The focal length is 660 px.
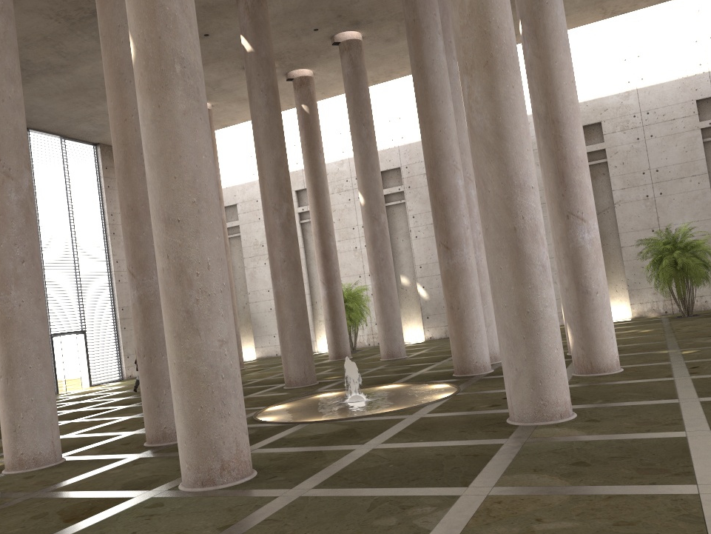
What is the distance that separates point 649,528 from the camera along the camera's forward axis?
4.44m

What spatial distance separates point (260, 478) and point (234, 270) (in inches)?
966

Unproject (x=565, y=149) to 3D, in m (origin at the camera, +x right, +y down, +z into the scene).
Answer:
(3.77, -2.10, 11.81)

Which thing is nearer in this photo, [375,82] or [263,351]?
[375,82]

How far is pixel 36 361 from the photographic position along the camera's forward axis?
9946 mm

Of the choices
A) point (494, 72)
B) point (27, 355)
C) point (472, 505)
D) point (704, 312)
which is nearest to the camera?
point (472, 505)

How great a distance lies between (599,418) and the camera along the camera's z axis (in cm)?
804

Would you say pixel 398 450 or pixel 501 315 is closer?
pixel 398 450

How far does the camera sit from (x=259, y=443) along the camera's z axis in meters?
9.45

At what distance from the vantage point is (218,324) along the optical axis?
7365 mm

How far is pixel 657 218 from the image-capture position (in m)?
23.6

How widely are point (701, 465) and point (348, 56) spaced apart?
1787cm

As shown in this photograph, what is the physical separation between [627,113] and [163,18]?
68.0 feet

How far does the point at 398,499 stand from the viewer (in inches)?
230

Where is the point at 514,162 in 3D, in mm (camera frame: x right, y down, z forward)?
(2024, -1327, 8368)

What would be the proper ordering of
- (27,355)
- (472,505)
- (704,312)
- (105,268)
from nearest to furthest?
(472,505), (27,355), (704,312), (105,268)

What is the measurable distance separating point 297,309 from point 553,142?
7.42 m

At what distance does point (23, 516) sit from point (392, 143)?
22.8 metres

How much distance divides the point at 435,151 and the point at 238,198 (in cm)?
1824

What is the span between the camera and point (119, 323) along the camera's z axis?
2858 cm

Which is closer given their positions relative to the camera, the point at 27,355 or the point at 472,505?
the point at 472,505

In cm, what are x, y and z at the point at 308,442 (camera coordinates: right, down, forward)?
(-64, 241, 901)

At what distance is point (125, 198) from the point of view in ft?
35.0
